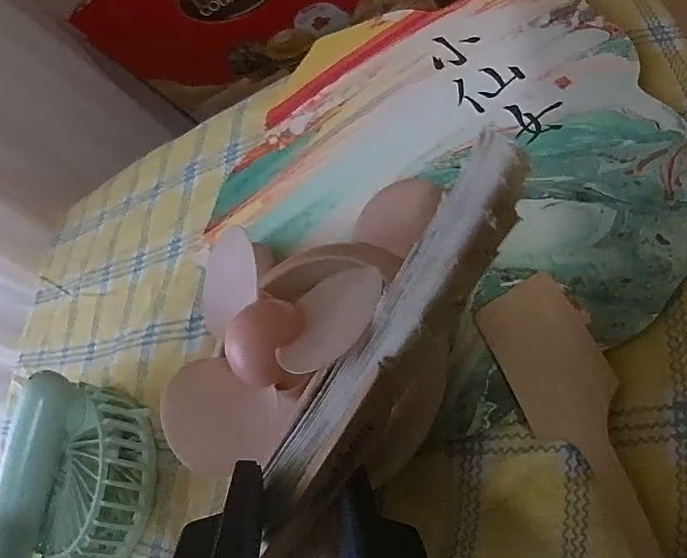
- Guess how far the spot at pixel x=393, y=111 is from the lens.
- around 20.0cm
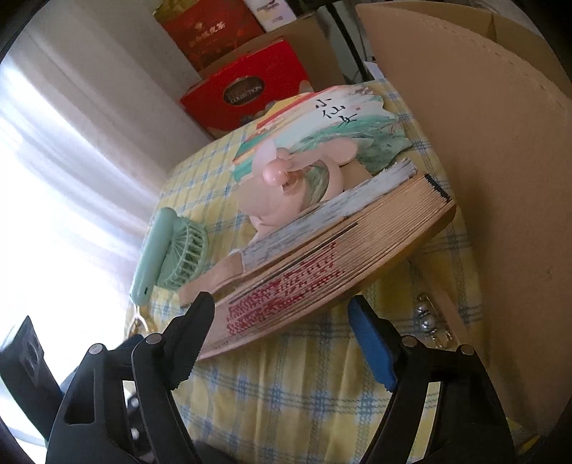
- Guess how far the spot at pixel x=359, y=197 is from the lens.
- around 11.4cm
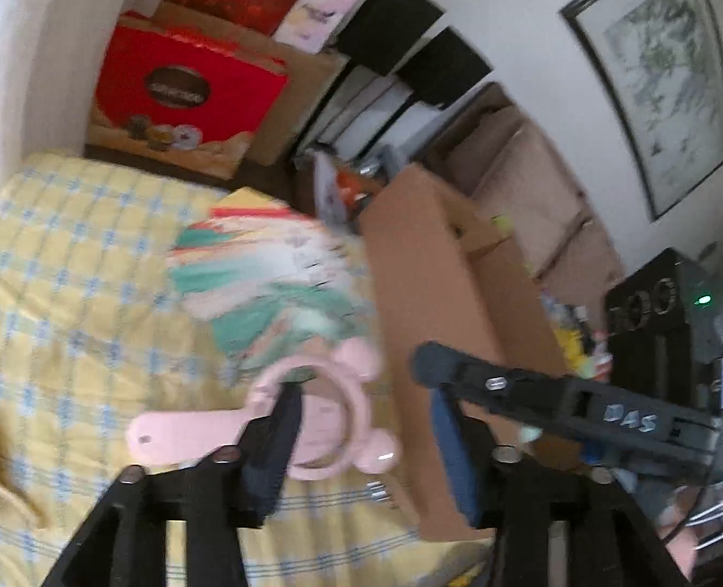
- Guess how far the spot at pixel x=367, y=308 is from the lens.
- around 35.3cm
